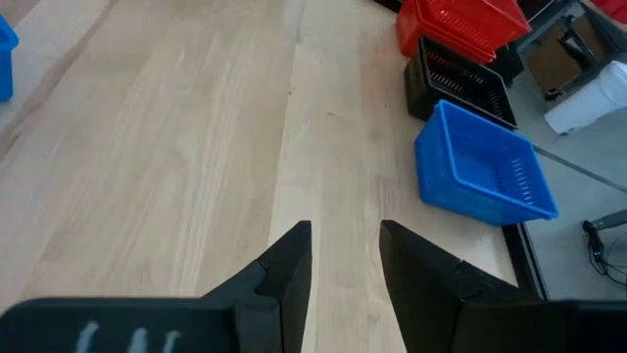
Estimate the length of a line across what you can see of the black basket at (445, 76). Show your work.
Real span ≈ 16.8 cm
Edge pixels: (405, 69), (515, 125)
Span in pixels = sqrt((515 - 405)^2 + (125 - 69)^2) = 123 px
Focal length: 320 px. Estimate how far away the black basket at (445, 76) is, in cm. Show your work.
Distance from the camera = focal length * real span / span in pixels = 320 * 16.8 / 123 = 43.7 cm
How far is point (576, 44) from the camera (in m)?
2.845
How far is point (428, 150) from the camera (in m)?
0.359
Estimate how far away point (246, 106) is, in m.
0.315
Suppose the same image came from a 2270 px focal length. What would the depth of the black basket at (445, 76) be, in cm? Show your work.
Distance from the camera = focal length * real span / span in pixels = 2270 * 16.8 / 123 = 310.0 cm
